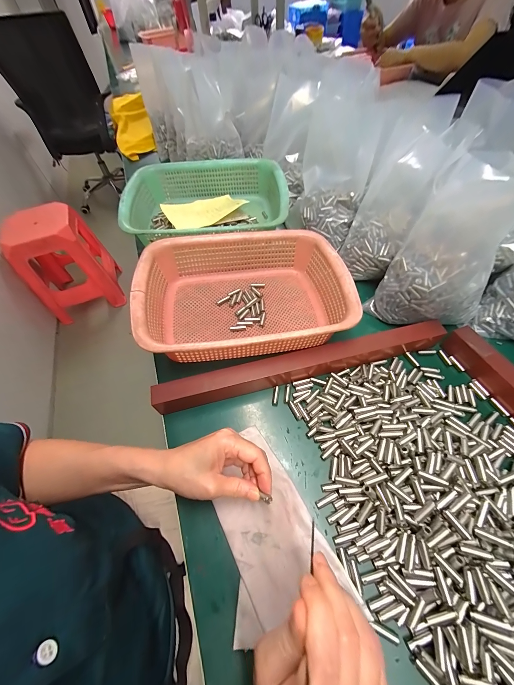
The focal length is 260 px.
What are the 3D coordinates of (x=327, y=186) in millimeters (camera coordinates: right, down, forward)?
(122, -271, 453)

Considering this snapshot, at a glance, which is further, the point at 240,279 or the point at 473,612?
the point at 240,279

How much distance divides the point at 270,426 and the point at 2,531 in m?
0.242

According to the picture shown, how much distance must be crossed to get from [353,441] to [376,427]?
0.100ft

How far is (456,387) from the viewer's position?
34.3 cm

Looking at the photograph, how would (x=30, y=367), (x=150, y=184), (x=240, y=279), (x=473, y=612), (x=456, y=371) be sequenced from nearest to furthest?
(x=473, y=612) → (x=456, y=371) → (x=240, y=279) → (x=150, y=184) → (x=30, y=367)

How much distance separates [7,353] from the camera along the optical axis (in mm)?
1315

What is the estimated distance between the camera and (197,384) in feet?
1.047

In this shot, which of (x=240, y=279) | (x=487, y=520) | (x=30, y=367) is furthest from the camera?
(x=30, y=367)

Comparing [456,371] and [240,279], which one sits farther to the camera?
[240,279]

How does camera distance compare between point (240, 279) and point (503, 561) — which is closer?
point (503, 561)

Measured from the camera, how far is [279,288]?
0.454 metres

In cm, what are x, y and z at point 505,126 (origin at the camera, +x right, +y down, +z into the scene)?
(33.2, -28.9, 34.8)

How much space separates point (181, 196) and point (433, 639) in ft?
2.453

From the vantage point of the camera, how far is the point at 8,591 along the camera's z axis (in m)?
0.148

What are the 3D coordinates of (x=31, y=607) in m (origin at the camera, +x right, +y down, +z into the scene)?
(-0.131, 0.153, 0.150)

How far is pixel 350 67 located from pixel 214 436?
25.33 inches

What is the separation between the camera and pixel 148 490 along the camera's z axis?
418mm

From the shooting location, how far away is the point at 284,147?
1.666 feet

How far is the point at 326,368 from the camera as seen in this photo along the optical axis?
14.37 inches

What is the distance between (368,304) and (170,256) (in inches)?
13.10

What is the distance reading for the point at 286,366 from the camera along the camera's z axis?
331 millimetres

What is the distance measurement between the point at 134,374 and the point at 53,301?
0.537 m
